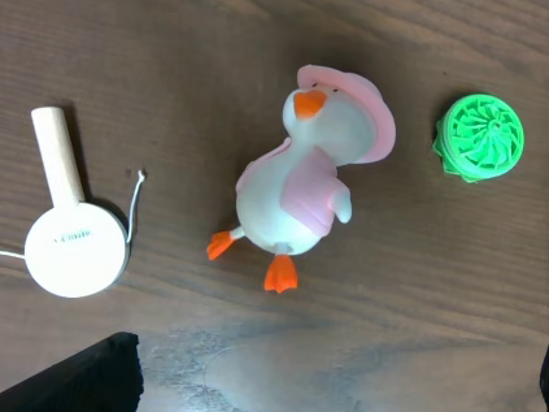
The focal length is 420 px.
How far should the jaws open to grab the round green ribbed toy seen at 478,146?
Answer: 5.3 centimeters wide.
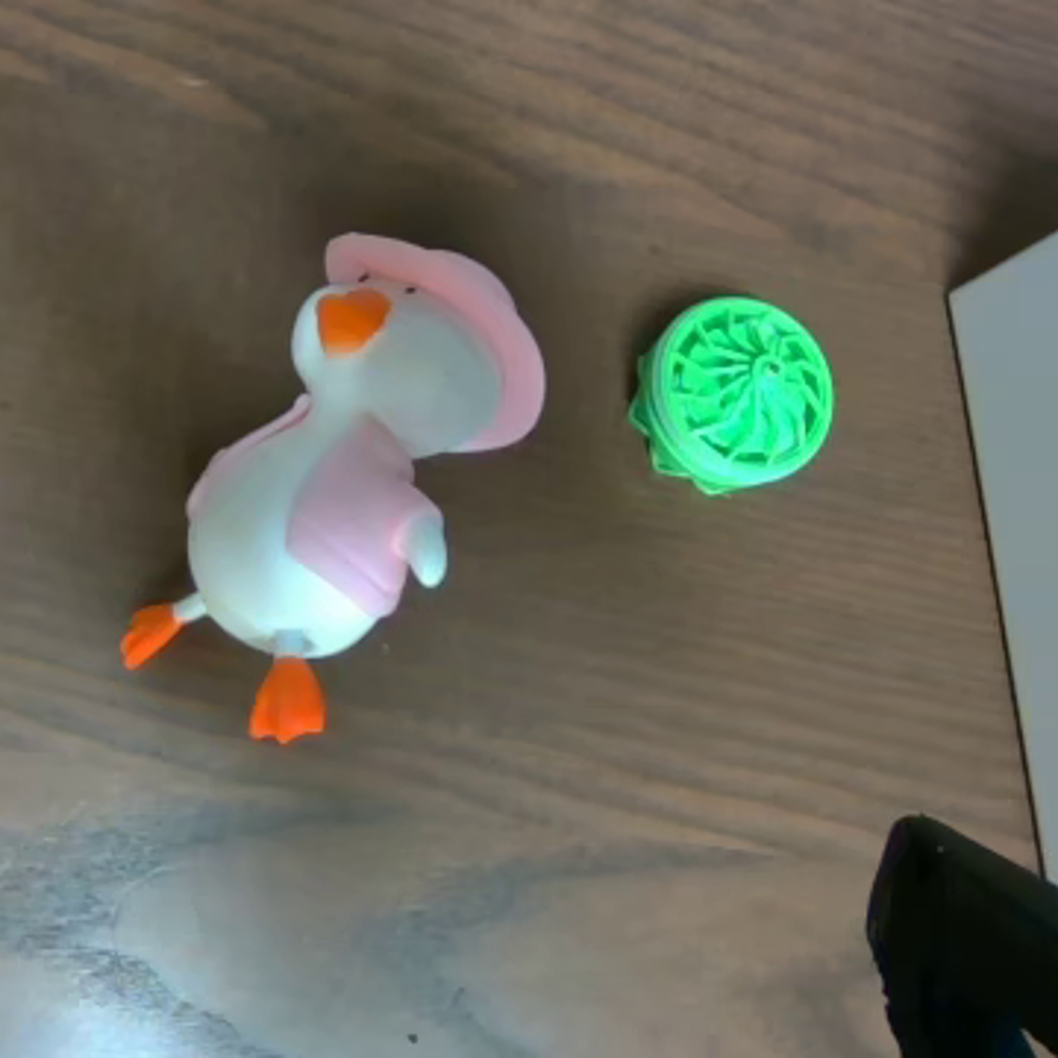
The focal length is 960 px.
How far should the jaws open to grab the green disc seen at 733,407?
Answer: 5.2 centimeters wide.
